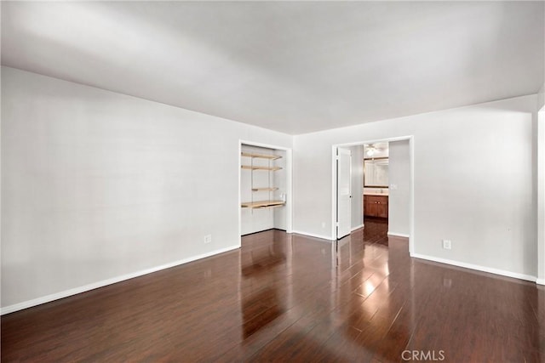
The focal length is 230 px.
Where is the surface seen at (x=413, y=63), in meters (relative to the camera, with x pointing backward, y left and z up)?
(-2.31, -1.41, 1.19)

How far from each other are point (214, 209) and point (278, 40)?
10.3ft

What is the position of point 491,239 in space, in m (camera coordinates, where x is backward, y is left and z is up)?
(-3.46, -3.30, -0.87)

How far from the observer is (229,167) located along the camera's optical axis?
4.58 meters

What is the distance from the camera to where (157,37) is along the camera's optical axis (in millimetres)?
1910

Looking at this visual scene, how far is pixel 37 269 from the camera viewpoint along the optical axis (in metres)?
2.60

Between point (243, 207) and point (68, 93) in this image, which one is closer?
point (68, 93)

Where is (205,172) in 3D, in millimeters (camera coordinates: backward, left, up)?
(-4191, 1216, 170)

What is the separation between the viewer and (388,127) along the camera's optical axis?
4.47m

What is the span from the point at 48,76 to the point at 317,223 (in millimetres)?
5196

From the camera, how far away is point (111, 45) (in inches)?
79.4

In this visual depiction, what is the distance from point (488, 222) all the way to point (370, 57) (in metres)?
3.22

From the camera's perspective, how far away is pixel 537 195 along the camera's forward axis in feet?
10.2

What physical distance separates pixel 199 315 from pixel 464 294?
311 centimetres

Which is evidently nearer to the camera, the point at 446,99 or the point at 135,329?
the point at 135,329

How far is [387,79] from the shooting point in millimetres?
2674

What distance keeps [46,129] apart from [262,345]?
329 centimetres

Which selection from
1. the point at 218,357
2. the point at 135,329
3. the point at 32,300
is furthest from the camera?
the point at 32,300

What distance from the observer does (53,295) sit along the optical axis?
2691 millimetres

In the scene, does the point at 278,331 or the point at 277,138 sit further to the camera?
the point at 277,138

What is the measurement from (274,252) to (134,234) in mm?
2418

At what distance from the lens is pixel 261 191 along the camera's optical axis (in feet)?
20.1

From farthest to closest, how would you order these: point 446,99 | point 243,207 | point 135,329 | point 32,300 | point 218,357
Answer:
point 243,207 > point 446,99 > point 32,300 > point 135,329 > point 218,357
